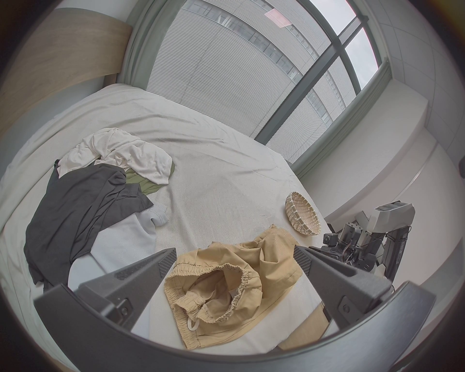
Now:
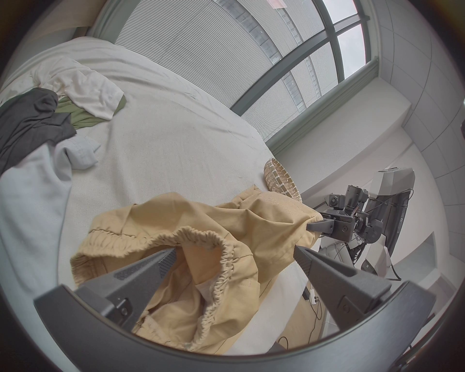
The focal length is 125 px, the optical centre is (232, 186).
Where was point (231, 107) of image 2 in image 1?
[256, 137]
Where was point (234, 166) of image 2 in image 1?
[258, 206]
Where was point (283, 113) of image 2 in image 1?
[306, 136]
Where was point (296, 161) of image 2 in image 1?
[324, 181]
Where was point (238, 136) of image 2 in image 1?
[263, 172]
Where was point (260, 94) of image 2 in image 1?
[282, 122]
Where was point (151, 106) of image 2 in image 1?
[193, 165]
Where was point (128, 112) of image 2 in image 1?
[178, 176]
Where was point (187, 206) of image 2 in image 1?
[226, 250]
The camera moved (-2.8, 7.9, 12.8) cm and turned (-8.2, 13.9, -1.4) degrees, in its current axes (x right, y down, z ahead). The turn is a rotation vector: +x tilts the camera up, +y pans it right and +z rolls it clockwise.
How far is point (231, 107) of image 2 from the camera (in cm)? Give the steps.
Match in image 1: (256, 137)
Lens distortion: too large to triangulate
Depth ≈ 131.2 cm
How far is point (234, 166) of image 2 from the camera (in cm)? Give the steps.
Match in image 1: (258, 206)
Lens distortion: small
Corrected for the turn = (258, 206) rotated by (8.2, -13.9, 1.4) degrees = (227, 188)
Parallax in y = 188 - 166 = 22 px
Pixels from centre = 188 - 186 = 2 px
Depth = (focal length · move down - pixels from centre · move ahead) / parallax = (125 · 7.9 - 2 · 12.8) / 22 = (987.5 - 25.6) / 22 = 961.9 / 22 = 43.7 cm
